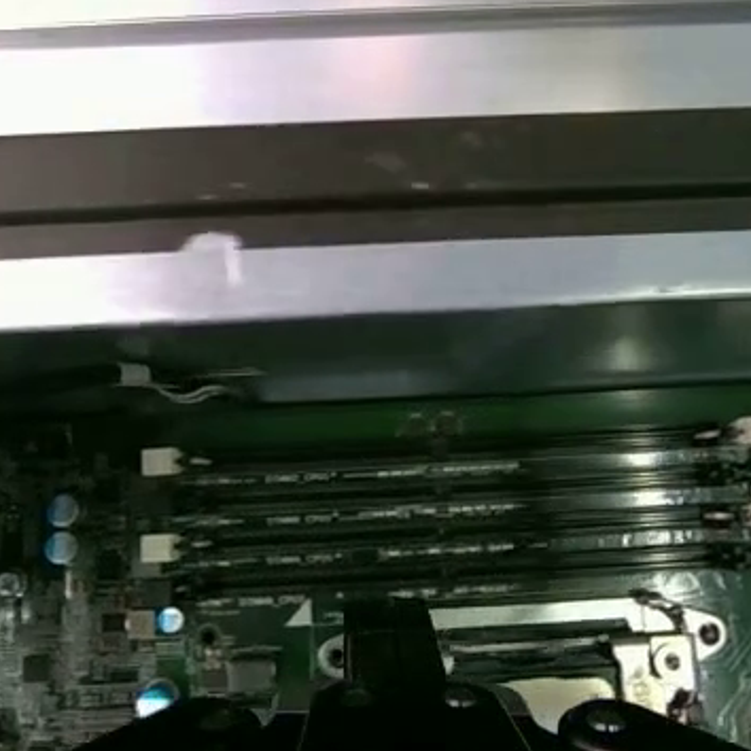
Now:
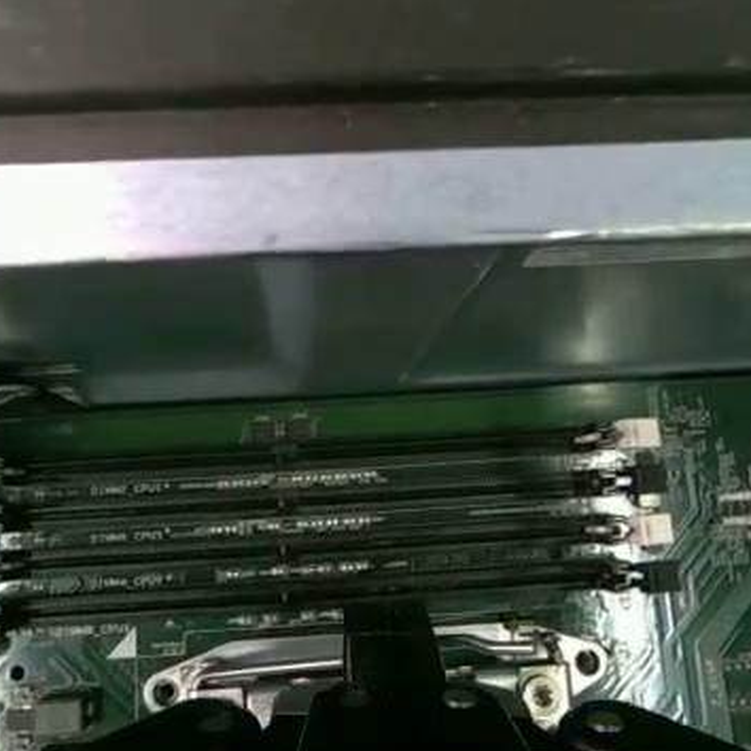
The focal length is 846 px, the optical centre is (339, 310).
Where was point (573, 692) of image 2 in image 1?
[698, 659]
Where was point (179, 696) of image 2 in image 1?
hidden
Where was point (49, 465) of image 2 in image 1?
[234, 455]
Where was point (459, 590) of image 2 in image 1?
[593, 568]
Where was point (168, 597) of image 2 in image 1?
[337, 572]
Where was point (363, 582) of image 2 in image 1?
[509, 561]
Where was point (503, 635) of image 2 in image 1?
[635, 608]
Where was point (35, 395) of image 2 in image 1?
[224, 395]
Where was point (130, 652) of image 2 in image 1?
[306, 620]
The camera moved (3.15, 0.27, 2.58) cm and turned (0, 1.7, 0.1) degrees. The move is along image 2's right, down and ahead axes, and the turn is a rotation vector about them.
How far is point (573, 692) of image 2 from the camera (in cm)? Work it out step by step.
Same point in image 1: (698, 659)
Lens distortion: small
Corrected for the turn = (698, 659) rotated by (0, -1.7, -0.1) degrees = (669, 654)
Shift in x = 669 - 573 = 96 px
Pixels from centre = 669 - 339 = 330 px
Depth = (focal length * move right - pixels from centre * move ahead) / shift = (846 * 3.15 - 330 * 2.58) / 96 = (2664.9 - 851.4) / 96 = 1813.5 / 96 = 18.9 cm
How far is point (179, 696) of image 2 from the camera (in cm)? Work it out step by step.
Same point in image 1: hidden, so can't triangulate
Depth by eye: about 18.0 cm
